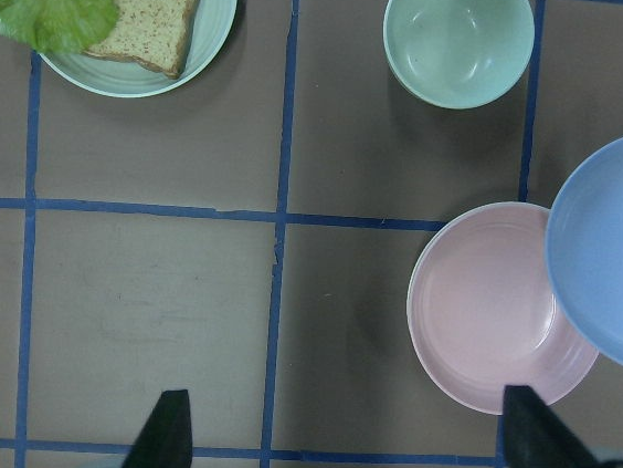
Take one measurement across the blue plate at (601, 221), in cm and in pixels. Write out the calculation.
Physical size ≈ 17.0 cm
Edges: (599, 151), (599, 350)
Size in the image = 350 - 151 = 199 px
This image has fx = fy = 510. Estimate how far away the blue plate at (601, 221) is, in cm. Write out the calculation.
Depth = focal length * physical size / size in the image = 510 * 17.0 / 199 = 43.6 cm
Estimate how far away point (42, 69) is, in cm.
49.0
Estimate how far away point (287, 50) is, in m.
0.50
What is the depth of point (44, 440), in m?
0.51
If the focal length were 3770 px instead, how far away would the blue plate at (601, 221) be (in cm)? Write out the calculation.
Depth = focal length * physical size / size in the image = 3770 * 17.0 / 199 = 322.1 cm
